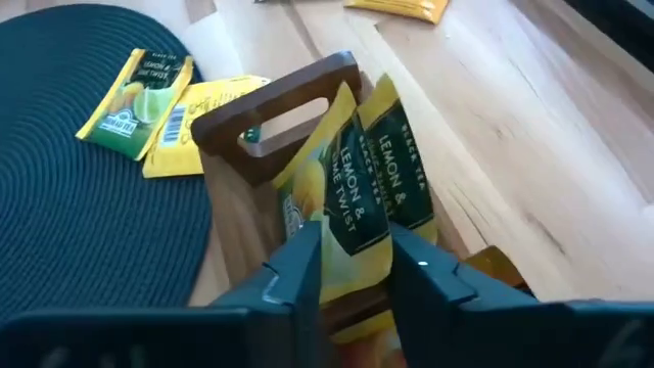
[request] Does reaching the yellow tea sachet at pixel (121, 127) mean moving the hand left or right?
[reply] Left.
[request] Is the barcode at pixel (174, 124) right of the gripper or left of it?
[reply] Left.
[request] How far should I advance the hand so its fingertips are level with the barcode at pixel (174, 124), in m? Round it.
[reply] 0.11 m.
